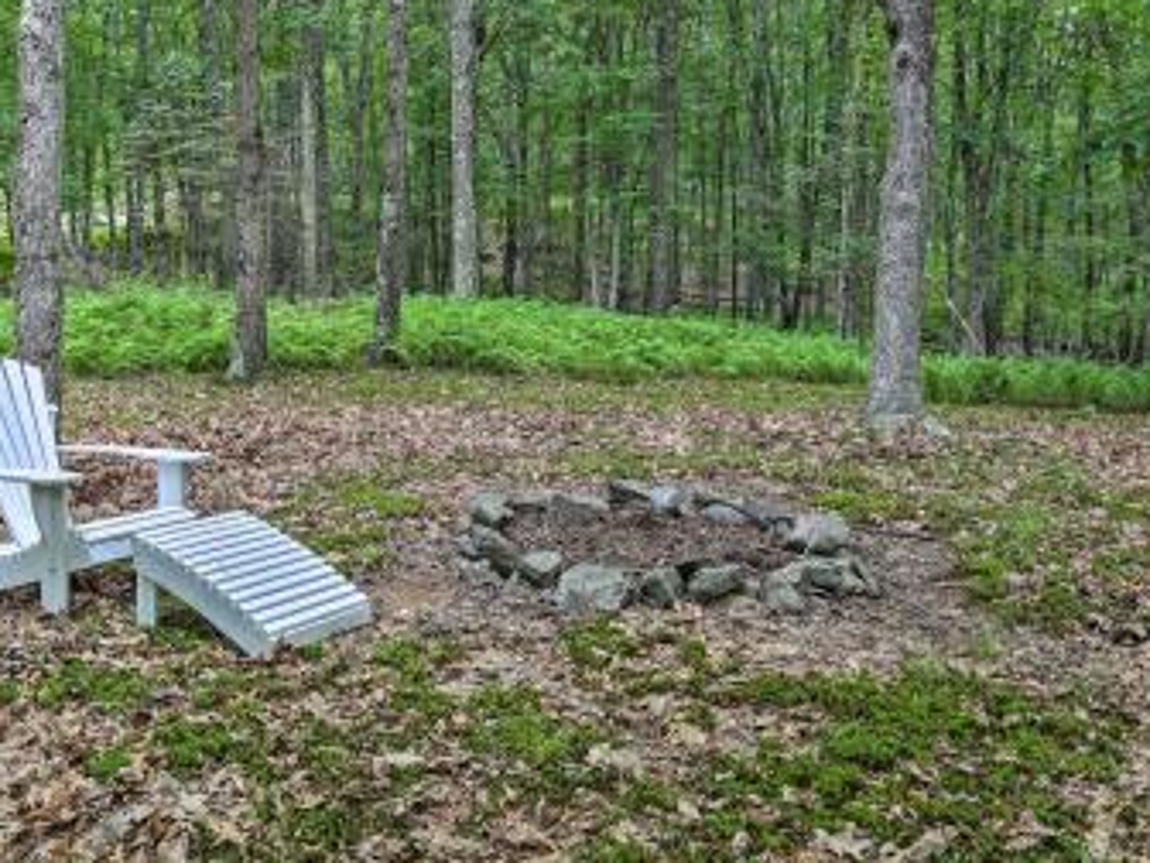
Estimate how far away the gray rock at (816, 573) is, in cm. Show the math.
Edges: (775, 573), (857, 579)
Physical span ~ 40.4 cm
Apparent span = sqrt((857 - 775)**2 + (579 - 573)**2) = 82 px
Focal length ~ 1180 px
Distance from the camera = focal length * physical span / apparent span = 1180 * 40.4 / 82 = 581.4 cm
